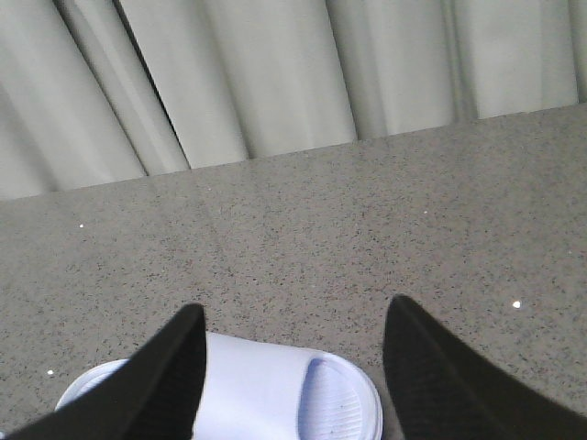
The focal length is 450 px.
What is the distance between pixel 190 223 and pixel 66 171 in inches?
12.41

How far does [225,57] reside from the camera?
0.638 m

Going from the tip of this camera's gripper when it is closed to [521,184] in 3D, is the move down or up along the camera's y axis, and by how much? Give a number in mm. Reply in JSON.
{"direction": "up", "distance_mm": 59}

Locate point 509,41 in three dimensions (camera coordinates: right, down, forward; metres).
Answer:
(0.270, -0.215, 0.576)

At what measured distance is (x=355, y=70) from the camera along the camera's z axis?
62.1 cm

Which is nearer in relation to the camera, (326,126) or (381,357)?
(381,357)

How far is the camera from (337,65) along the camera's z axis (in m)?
0.612

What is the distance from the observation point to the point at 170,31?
23.33 inches

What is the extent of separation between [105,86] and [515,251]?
1.906 ft

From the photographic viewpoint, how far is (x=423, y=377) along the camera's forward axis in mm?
87

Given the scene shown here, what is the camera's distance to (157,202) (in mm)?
641

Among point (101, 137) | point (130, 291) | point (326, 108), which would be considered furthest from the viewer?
point (101, 137)

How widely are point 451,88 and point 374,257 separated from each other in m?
0.317

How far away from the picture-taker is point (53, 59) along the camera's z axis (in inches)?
24.82

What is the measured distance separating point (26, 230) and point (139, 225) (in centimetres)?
19.7

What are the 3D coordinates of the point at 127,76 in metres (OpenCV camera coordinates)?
(-0.236, -0.187, 0.631)

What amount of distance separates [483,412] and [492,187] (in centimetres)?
46.4

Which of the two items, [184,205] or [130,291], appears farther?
[184,205]

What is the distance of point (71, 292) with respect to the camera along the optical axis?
0.502 metres

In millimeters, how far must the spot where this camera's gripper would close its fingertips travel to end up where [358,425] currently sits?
195

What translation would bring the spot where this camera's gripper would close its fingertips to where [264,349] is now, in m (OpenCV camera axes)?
(-0.024, 0.067, 0.201)

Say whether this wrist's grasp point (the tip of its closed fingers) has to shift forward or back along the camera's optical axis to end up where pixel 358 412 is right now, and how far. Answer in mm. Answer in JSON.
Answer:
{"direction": "forward", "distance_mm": 169}

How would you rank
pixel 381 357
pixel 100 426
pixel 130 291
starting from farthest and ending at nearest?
pixel 130 291, pixel 381 357, pixel 100 426

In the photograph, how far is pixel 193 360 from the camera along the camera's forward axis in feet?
0.319

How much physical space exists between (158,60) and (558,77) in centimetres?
53.1

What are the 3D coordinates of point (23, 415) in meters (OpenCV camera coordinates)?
(-0.225, 0.169, 0.371)
